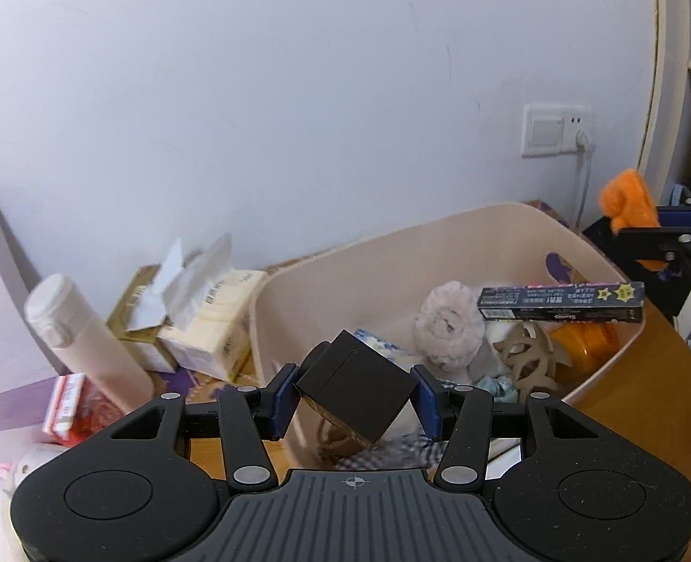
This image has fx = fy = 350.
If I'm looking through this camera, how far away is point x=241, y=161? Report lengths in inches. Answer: 16.1 inches
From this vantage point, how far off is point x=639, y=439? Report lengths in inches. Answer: 9.1 inches
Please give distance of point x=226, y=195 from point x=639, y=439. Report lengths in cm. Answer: 56.1 centimeters
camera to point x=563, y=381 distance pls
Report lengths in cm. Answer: 25.3 centimeters
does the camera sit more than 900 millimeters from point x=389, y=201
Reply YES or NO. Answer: NO
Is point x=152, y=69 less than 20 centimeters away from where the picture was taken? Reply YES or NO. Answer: NO
